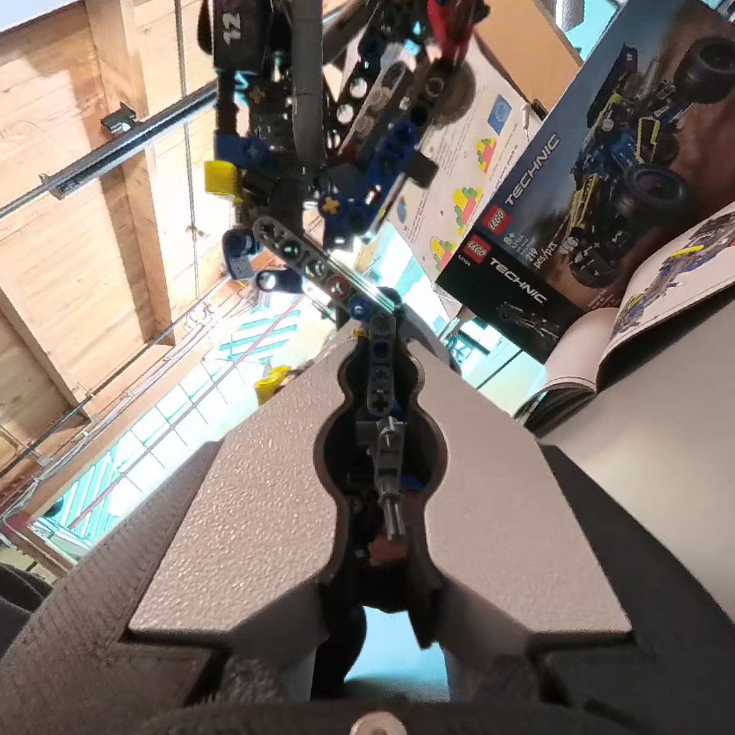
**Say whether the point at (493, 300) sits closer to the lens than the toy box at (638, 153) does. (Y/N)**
N

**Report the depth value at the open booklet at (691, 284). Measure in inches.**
It's 11.3 in away.

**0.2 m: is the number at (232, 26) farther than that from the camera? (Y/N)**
N

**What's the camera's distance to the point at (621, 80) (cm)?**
Looks like 34.2 cm.

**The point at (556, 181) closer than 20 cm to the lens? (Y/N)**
N

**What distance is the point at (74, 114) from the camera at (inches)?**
The point at (74, 114) sits about 130.2 in away.

